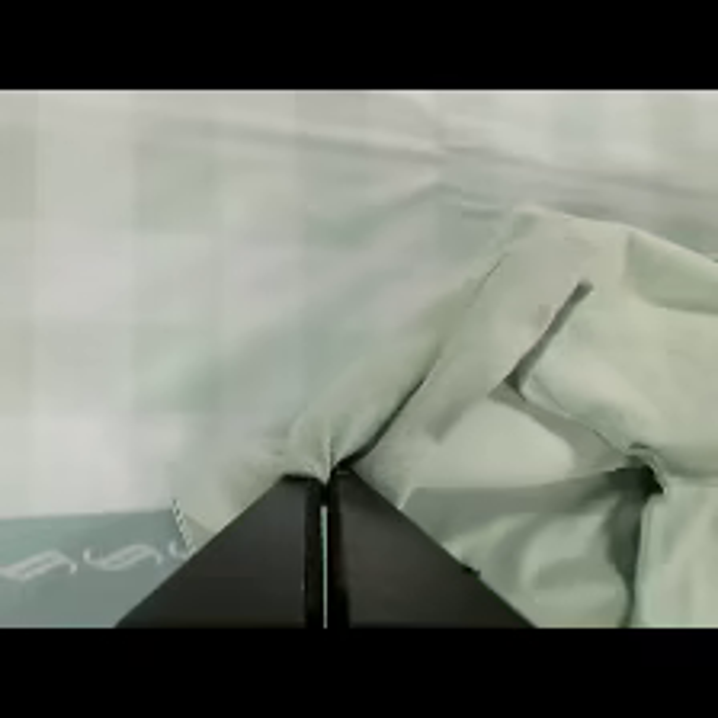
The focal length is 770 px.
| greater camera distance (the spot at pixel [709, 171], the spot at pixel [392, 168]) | the spot at pixel [709, 171] |
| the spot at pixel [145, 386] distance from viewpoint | 32.6 centimetres |
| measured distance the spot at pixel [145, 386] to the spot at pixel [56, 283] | 5.6 centimetres |
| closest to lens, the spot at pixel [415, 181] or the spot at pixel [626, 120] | the spot at pixel [415, 181] |
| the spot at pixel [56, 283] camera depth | 31.6 centimetres |
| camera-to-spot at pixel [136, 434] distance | 32.3 centimetres |
